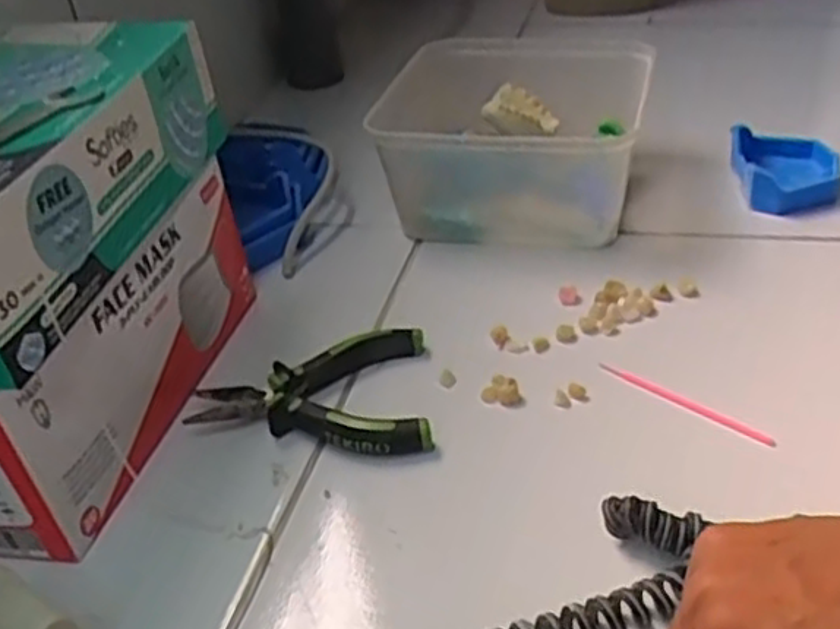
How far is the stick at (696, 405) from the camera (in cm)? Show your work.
Edge pixels: (601, 365), (776, 446)
Actual span parallel to the image plane: about 9.2 cm
Span in the image = sqrt((776 - 601)^2 + (446 - 365)^2) = 193 px
Focal length: about 890 px
Distance = focal length * actual span / span in the image = 890 * 9.2 / 193 = 42.4 cm
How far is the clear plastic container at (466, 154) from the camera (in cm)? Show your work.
Edge pixels: (363, 124), (640, 124)
Actual span parallel to the image plane: about 17.9 cm
Span in the image = 640 - 363 = 277 px
Distance = focal length * actual span / span in the image = 890 * 17.9 / 277 = 57.5 cm
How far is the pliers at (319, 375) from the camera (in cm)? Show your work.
Edge pixels: (183, 423), (423, 335)
Actual span parallel to the image plane: about 12.3 cm
Span in the image = sqrt((423 - 183)^2 + (423 - 335)^2) = 256 px
Distance = focal length * actual span / span in the image = 890 * 12.3 / 256 = 42.8 cm
